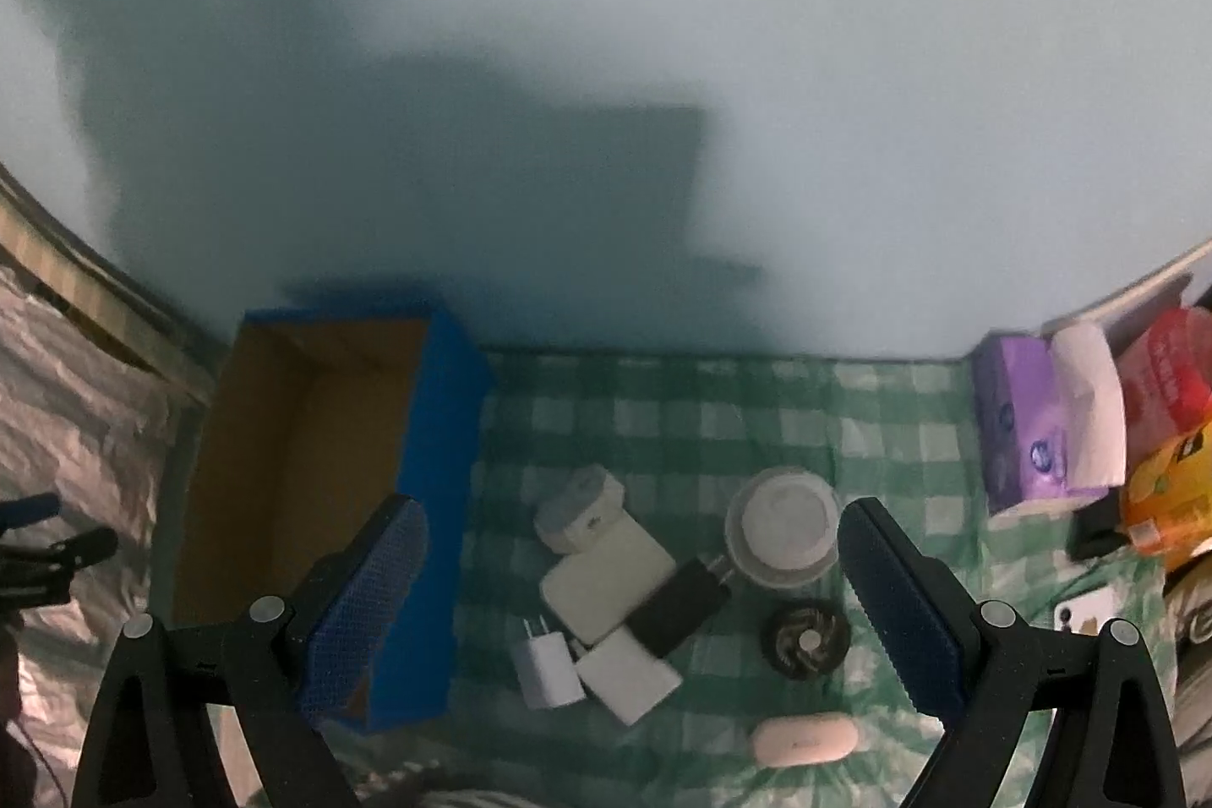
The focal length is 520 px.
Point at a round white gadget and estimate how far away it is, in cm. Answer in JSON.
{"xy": [581, 510], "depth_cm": 34.7}
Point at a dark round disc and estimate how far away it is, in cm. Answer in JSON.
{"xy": [806, 642], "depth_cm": 30.1}
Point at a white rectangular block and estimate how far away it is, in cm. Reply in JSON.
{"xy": [606, 586], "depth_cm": 33.9}
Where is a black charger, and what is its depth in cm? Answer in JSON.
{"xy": [682, 603], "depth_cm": 32.0}
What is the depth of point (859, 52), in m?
0.185
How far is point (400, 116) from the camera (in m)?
0.245
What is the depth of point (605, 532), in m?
0.353
